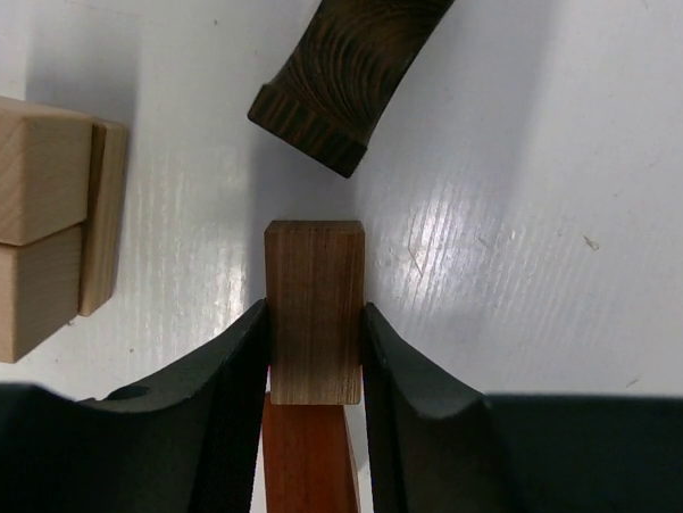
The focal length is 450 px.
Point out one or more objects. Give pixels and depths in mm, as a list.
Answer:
- dark brown arch [352,67]: 113 mm
- thin tan bar [106,215]: 132 mm
- reddish-brown block [309,465]: 147 mm

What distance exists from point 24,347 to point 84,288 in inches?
1.04

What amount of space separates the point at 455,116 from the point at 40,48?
0.405ft

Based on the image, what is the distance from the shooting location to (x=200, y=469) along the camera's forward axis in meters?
0.069

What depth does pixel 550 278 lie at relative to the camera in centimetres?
15.0

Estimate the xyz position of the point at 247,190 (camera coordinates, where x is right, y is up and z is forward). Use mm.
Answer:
(-30, 21, 140)

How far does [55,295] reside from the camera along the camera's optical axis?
11.8cm

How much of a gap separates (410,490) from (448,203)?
0.097 m

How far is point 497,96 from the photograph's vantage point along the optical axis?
0.437 ft

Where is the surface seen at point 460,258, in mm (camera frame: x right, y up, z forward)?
(39, -1, 148)

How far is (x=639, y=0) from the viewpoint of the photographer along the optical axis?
126 millimetres

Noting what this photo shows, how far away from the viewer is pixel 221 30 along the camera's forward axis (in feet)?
0.414

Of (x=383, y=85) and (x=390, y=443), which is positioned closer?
(x=390, y=443)

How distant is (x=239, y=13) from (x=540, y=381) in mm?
157

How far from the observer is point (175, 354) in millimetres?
156

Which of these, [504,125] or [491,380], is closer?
[504,125]

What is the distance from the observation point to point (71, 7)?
0.405 ft

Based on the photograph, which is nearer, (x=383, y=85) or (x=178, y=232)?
(x=383, y=85)
